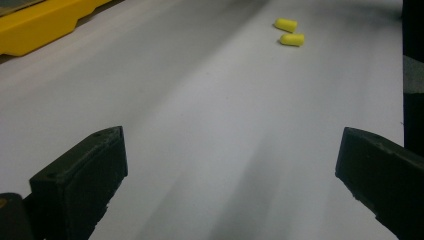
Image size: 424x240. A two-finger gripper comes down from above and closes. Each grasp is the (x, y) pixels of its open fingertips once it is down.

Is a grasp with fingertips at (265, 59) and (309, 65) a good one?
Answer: No

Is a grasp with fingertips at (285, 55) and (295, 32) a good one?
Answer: No

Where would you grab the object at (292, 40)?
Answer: [[269, 36], [312, 49]]

